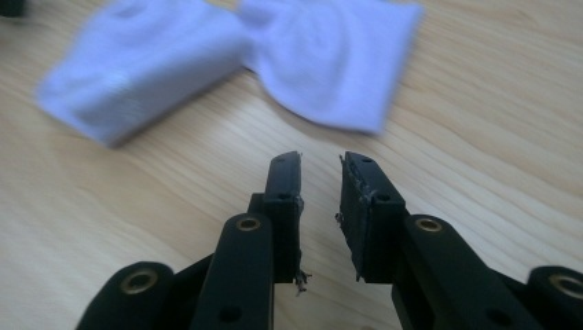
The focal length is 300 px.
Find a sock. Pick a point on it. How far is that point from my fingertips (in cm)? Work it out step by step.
Where the fingertips would meet: pixel (314, 182), depth ≈ 11.2 cm
Sock: pixel (326, 54), depth ≈ 15.0 cm
Forward = object depth - fingertip depth = 15.0 - 11.2 = 3.8 cm
Right of the fingertips ≈ 0.9 cm
Down from the fingertips ≈ -6.2 cm
Total distance = √(forward² + right² + down²) = √(3.8² + 0.9² + (-6.2)²) = 7.3 cm
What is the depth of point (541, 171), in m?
0.150
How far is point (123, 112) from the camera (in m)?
0.142
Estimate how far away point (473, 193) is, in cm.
14.4
